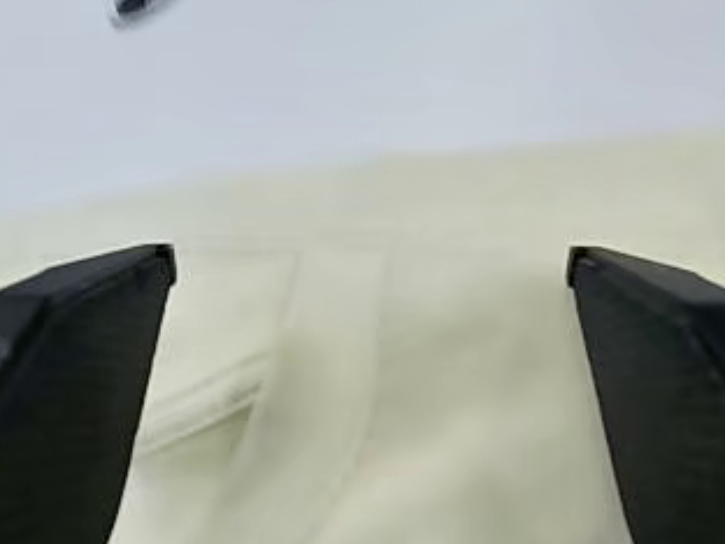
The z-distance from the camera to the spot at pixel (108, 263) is 3 inches.
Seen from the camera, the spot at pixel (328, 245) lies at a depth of 6 inches.
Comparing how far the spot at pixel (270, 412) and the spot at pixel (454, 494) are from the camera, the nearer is the spot at pixel (454, 494).
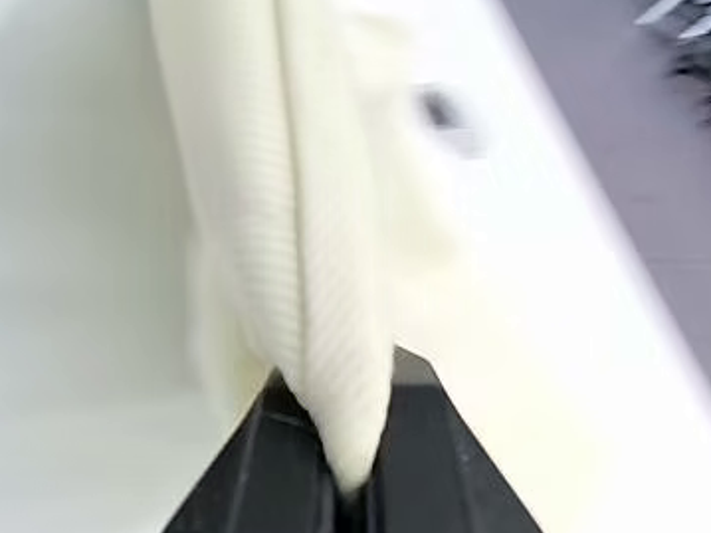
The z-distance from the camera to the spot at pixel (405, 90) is 15 inches.
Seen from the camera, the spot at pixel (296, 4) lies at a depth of 3 inches.
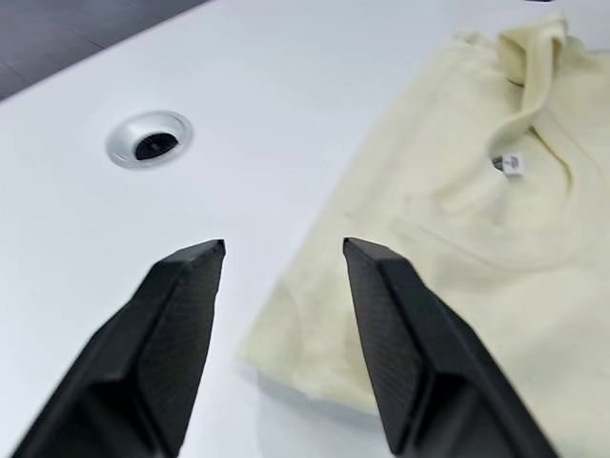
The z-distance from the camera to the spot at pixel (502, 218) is 7 inches.
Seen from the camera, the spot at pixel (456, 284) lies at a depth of 6 inches.
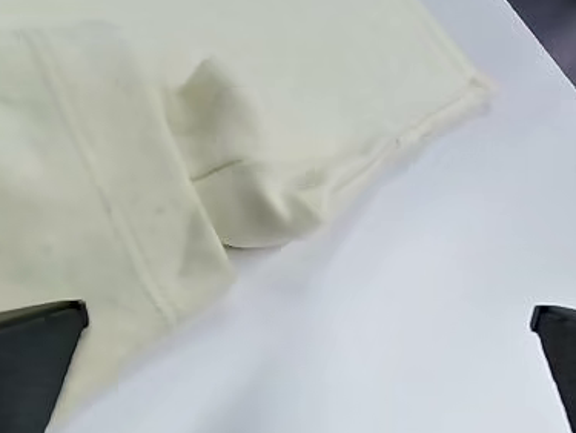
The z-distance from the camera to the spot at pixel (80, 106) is 5 inches.
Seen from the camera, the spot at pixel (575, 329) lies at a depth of 3 inches.
